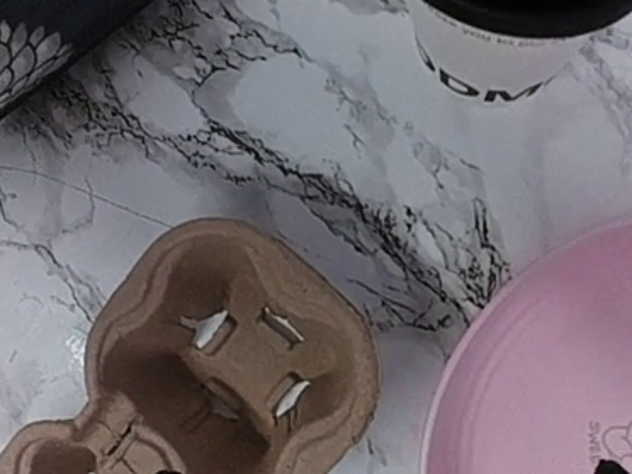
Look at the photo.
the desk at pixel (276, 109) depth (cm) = 26
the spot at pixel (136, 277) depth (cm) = 22
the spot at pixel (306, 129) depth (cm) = 26
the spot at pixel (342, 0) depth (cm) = 26
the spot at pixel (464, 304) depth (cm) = 24
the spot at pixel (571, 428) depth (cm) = 22
